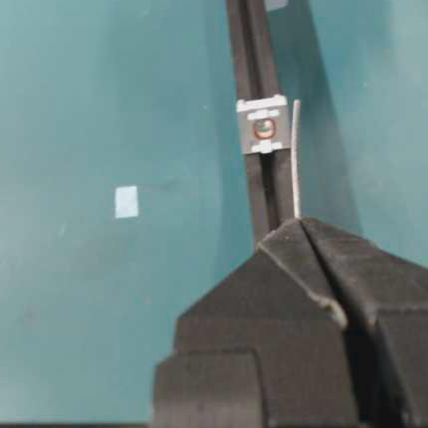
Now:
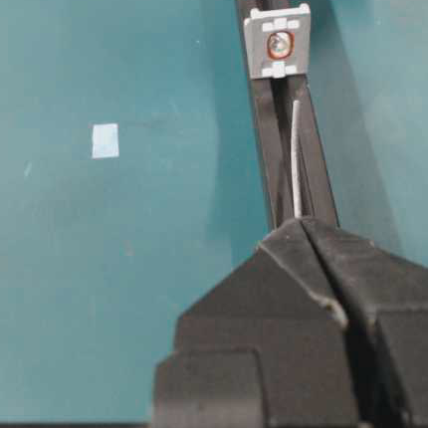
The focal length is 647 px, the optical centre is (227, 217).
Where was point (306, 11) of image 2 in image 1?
[283, 103]
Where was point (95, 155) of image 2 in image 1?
[117, 216]
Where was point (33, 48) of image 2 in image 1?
[65, 119]
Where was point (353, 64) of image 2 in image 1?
[341, 125]
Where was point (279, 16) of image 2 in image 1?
[260, 108]
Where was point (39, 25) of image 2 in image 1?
[70, 98]
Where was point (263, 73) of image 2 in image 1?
[252, 149]
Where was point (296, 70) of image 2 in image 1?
[281, 145]
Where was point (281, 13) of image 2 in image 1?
[262, 104]
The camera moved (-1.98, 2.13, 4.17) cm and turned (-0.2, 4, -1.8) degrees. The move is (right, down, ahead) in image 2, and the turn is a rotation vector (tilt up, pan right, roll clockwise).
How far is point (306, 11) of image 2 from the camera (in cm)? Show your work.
Same point in image 1: (283, 103)
Lens distortion: small
Corrected for the turn = (283, 103) rotated by (0.2, -4, 1.8) degrees = (241, 102)
Disparity in y = 102 - 11 = 91 px
Pixels from centre = 102 - 217 = -115 px
Depth = (focal length * move down - pixels from centre * move ahead) / disparity = (647 * 2.13 - (-115) * 4.17) / 91 = (1378.11 - (-479.55)) / 91 = 1857.66 / 91 = 20.4 cm
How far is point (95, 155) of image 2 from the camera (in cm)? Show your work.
Same point in image 1: (117, 216)
Lens distortion: small
Corrected for the turn = (117, 216) rotated by (0.2, -4, 1.8) degrees = (70, 209)
Disparity in y = 209 - 155 = 54 px
Pixels from centre = 209 - 217 = -8 px
Depth = (focal length * move down - pixels from centre * move ahead) / disparity = (647 * 2.13 - (-8) * 4.17) / 54 = (1378.11 - (-33.36)) / 54 = 1411.47 / 54 = 26.1 cm
